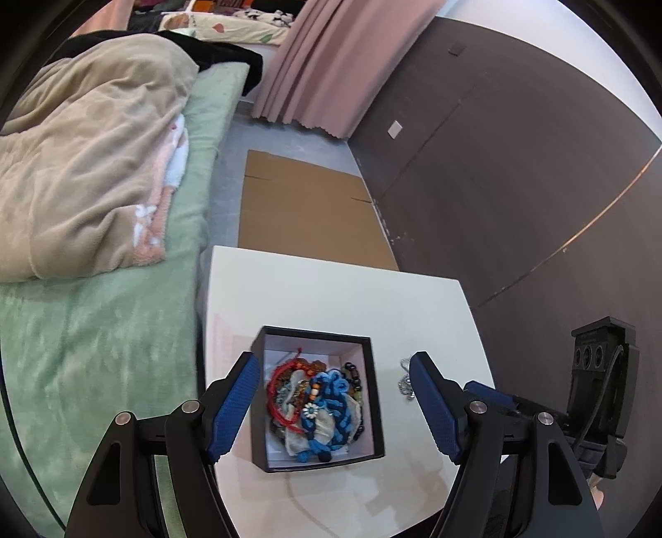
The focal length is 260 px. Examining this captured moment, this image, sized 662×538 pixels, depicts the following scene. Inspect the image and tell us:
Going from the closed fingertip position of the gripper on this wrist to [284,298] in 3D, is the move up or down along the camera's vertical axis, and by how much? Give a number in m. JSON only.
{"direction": "up", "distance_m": 0.023}

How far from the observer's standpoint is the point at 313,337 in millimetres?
222

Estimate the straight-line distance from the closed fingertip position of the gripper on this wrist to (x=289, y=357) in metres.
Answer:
0.131

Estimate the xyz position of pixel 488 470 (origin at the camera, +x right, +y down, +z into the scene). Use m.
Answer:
(0.041, 0.048, 0.044)

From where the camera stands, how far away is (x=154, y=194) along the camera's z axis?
24.9 cm

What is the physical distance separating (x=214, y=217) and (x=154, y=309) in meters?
0.728

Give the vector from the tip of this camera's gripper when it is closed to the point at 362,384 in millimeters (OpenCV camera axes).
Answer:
(28, 57, 100)

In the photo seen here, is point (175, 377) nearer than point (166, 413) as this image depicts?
No

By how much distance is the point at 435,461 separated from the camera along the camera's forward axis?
0.835 feet

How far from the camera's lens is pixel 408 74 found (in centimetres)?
104.0

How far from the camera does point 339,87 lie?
1186 millimetres

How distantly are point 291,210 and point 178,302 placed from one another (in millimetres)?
868

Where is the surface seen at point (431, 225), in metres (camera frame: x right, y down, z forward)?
(0.406, -0.254, 0.973)

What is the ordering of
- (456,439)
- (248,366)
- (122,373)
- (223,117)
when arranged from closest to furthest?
(456,439)
(248,366)
(122,373)
(223,117)

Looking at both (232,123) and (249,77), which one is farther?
(232,123)

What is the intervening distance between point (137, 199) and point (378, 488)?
43.1 cm

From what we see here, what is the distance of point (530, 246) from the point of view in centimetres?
59.3

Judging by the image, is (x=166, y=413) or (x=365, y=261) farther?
(x=365, y=261)

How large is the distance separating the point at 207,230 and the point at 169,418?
0.314m

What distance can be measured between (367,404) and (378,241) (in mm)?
1027

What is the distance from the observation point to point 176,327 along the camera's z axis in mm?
218

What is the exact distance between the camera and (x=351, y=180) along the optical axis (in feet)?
4.493

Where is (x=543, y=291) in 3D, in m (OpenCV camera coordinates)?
(0.607, 0.013, 0.550)

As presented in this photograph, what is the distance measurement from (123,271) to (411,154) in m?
1.227

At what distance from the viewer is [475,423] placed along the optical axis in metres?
0.064

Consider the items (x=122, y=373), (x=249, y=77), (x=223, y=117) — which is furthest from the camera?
(x=249, y=77)

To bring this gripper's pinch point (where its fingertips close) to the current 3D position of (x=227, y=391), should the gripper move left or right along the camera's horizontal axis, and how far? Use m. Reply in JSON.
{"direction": "left", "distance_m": 0.037}
